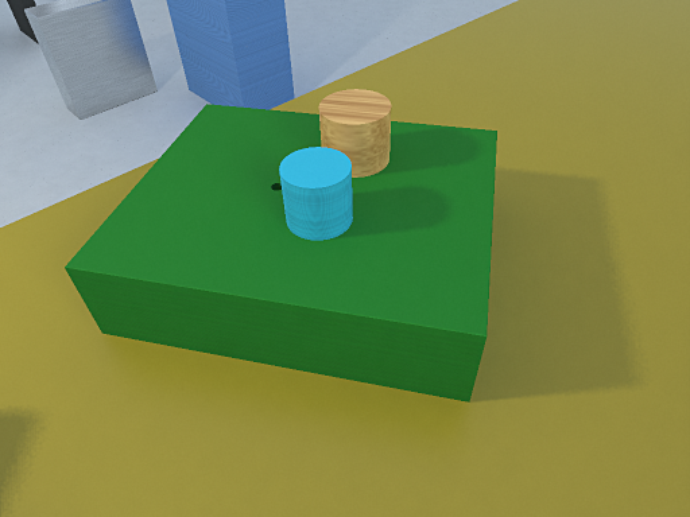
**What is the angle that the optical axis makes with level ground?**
44 deg

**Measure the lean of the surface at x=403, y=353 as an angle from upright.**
0 deg

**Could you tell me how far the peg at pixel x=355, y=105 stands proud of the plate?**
3.3 cm

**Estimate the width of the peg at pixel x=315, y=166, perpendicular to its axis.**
3.4 cm

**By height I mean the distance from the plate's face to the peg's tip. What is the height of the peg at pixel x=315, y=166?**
3.1 cm

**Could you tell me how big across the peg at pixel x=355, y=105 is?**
3.9 cm

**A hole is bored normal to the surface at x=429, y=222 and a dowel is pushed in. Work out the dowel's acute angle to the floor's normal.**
0 deg

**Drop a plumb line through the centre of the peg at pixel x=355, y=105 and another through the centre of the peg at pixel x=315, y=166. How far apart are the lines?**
5.7 cm

